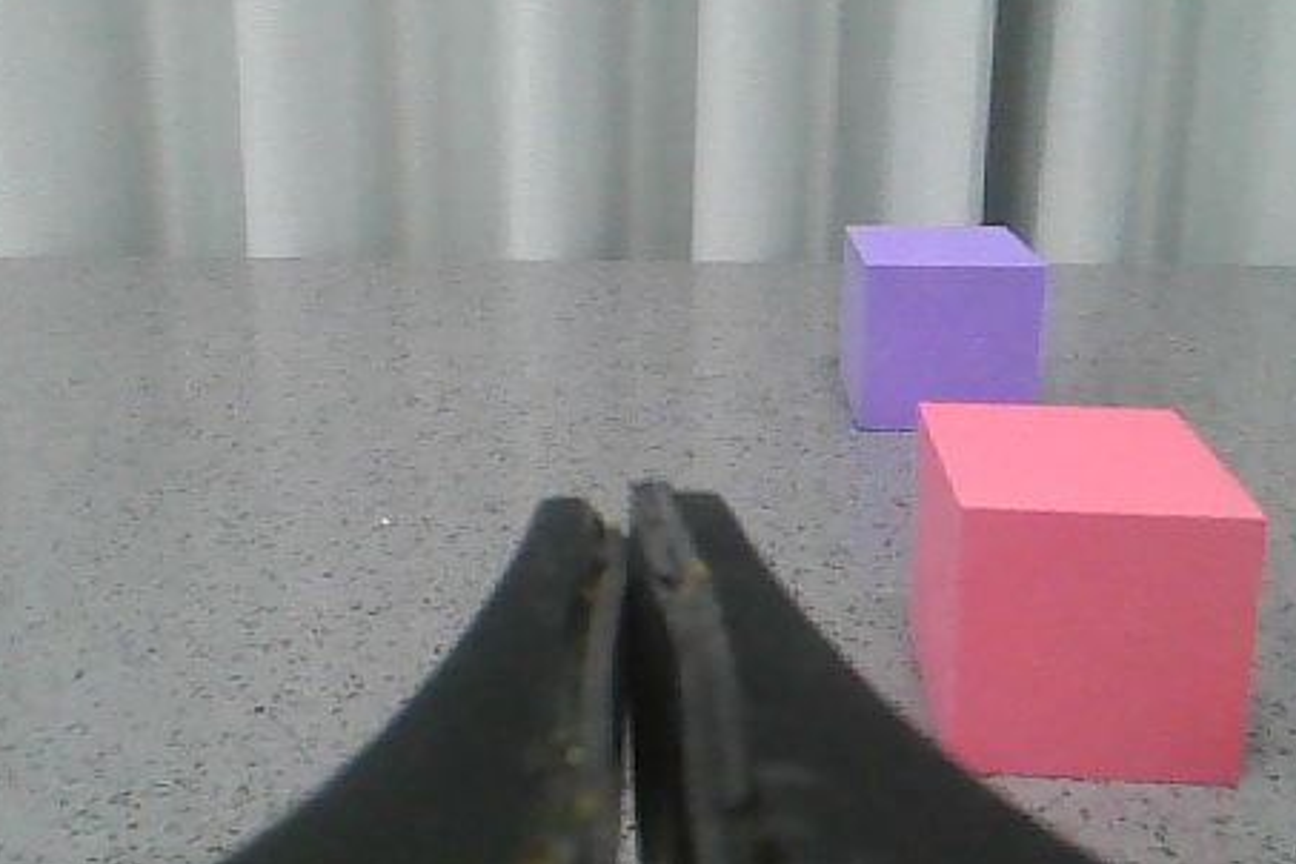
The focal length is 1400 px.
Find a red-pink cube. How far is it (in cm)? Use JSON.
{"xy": [1088, 545], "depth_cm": 28.1}
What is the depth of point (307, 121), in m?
0.719
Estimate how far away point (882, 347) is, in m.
0.483
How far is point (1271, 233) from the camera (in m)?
0.748
